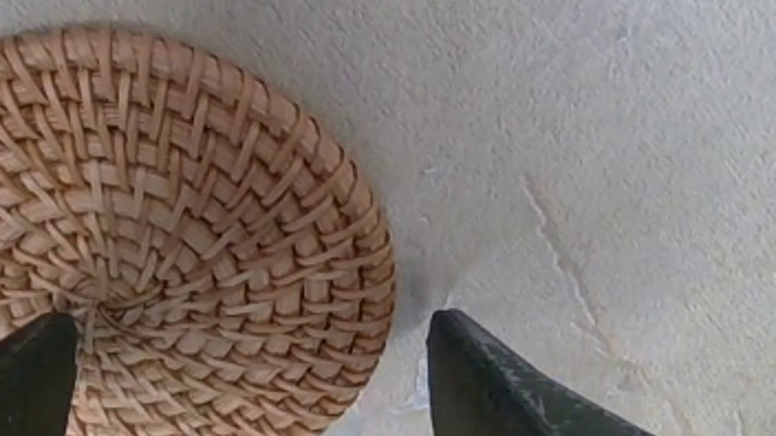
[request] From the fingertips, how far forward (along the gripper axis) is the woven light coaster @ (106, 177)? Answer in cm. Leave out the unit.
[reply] 1.2
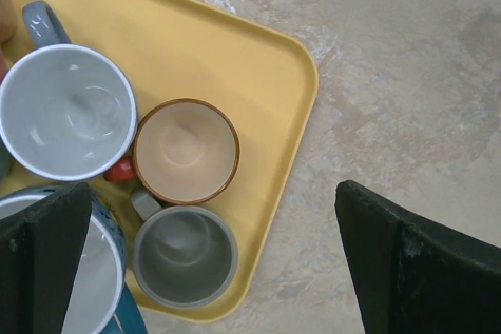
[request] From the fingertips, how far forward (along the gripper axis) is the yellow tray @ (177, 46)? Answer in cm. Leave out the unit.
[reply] 15.9
